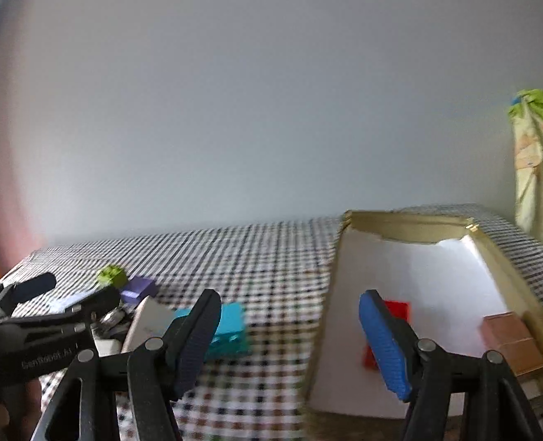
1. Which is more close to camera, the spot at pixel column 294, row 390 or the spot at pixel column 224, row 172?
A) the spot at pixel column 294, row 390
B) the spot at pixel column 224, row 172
A)
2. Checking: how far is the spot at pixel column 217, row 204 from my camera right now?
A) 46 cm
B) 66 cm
A)
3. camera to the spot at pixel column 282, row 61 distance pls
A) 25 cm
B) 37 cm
B)
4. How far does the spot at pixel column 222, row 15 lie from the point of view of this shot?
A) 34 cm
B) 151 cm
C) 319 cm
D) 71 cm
A)
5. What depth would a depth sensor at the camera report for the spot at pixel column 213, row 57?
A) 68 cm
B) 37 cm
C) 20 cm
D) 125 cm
B)
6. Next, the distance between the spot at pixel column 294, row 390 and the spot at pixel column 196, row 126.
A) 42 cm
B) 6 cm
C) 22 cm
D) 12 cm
A)
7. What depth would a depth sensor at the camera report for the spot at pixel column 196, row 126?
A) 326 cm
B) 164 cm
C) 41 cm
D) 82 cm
C)
